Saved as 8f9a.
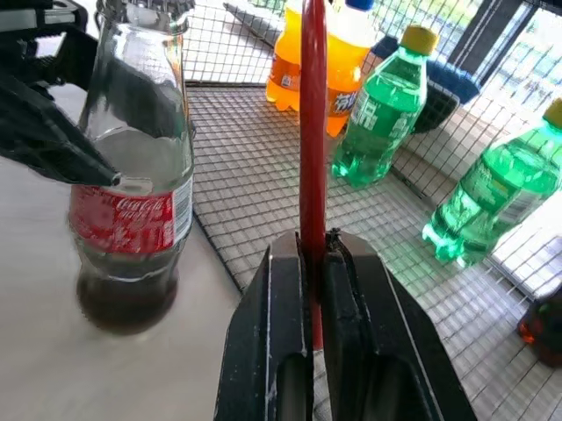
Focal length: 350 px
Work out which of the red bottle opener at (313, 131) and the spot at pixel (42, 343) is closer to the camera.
the red bottle opener at (313, 131)
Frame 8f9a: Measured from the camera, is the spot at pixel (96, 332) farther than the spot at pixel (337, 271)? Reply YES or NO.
YES
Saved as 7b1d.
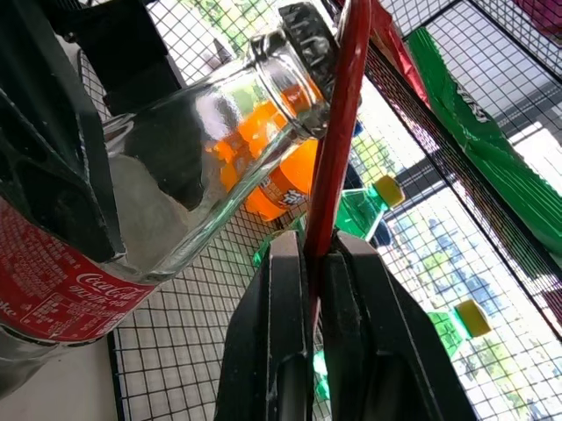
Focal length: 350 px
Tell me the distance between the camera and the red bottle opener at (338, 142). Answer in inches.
3.0 inches
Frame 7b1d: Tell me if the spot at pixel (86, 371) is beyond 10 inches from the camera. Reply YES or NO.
NO
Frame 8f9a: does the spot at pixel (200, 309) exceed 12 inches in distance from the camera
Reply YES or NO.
NO
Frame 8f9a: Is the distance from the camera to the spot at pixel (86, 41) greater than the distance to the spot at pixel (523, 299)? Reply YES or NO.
NO
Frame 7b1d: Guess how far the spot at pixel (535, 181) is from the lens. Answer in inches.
5.9 inches
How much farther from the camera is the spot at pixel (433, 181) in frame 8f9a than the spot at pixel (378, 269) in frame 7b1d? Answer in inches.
13.4 inches
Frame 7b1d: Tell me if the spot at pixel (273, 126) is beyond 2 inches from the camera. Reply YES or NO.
YES
